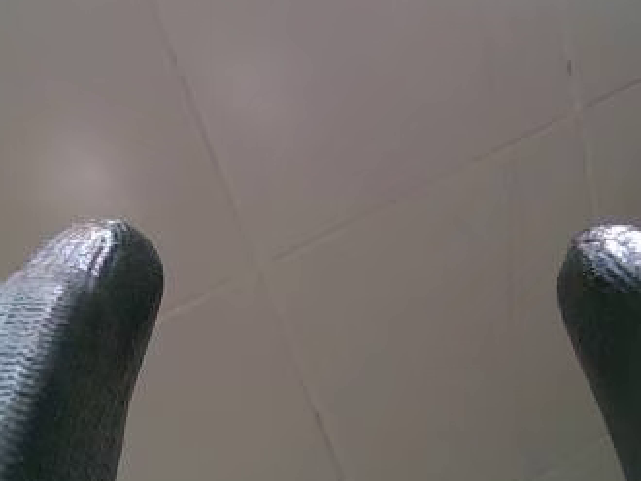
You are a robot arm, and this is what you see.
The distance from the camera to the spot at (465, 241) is 43.7cm.
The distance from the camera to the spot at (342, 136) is 38.1cm.
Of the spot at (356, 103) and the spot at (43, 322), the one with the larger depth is the spot at (356, 103).
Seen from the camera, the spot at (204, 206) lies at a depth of 36.8cm.
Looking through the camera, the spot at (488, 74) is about 39.9cm away.
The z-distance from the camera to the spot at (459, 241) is 43.5cm.
